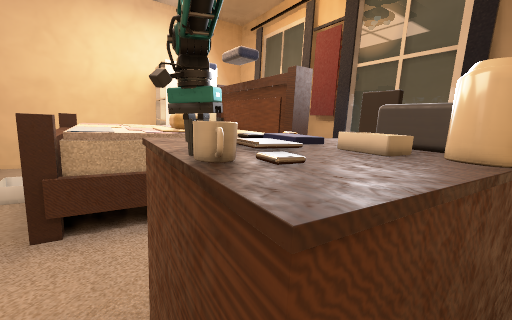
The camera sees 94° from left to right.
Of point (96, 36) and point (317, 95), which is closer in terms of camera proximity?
point (317, 95)

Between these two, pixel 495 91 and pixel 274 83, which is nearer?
pixel 495 91

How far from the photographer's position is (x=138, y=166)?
200.3cm

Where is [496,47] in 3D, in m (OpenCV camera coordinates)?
(1.976, -0.924, 1.977)

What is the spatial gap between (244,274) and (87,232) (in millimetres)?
2107

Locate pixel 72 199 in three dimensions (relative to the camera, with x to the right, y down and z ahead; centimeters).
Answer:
(-132.0, 28.4, 173.1)

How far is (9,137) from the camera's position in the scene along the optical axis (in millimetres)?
3674

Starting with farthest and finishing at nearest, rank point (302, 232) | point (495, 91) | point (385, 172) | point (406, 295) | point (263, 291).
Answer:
point (495, 91) > point (385, 172) > point (406, 295) > point (263, 291) > point (302, 232)

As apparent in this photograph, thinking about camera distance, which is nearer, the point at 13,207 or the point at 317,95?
the point at 13,207

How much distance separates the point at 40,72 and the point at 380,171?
5057mm

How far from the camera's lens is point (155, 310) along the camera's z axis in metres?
0.876

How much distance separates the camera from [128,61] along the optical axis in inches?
170.84

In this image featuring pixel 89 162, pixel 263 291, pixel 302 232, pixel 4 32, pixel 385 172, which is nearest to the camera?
pixel 302 232

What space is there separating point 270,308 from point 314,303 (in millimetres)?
45

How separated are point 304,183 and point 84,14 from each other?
516.5 cm

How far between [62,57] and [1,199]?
8.589 ft

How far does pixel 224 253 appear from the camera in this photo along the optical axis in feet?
1.096

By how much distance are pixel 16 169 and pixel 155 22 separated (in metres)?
3.352

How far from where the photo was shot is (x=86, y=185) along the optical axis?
176.2cm

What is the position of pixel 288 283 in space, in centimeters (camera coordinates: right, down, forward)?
(2.9, 11.2, 21.8)

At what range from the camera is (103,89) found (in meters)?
4.208

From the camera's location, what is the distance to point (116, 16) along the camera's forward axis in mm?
4139

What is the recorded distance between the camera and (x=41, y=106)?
3811mm
